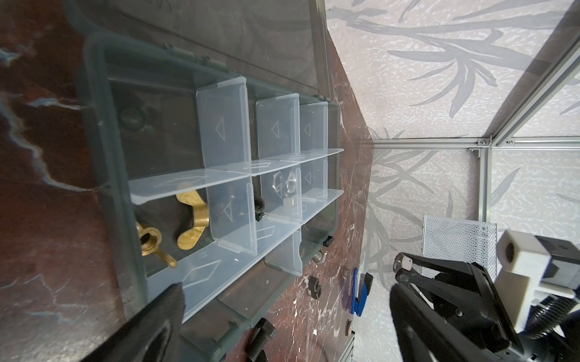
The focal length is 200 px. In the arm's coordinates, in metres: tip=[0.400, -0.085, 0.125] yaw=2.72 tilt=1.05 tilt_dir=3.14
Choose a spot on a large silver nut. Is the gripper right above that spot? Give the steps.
Large silver nut: at (401, 264)
Where the gripper would land: (160, 244)
Gap right in the image ≈ 0.201 m
Gap up in the image ≈ -0.064 m
Image right, in the arm's axes = (cos(yaw), sin(yaw)) = (cos(2.72), sin(2.72)) = (-0.912, 0.409)
Image up, in the arm's axes = (-sin(yaw), cos(yaw)) = (-0.409, -0.912)
Move = gap right × image right + gap up × image up = 0.201 × (-0.912, 0.409) + (-0.064) × (-0.409, -0.912) = (-0.157, 0.141) m
New position = tip + move = (0.400, -0.085) + (-0.157, 0.141) = (0.243, 0.056) m
Distance to move = √((-0.157)² + 0.141²) = 0.211 m
Lined up (within 0.02 m)? 0.211 ≥ 0.02, so no
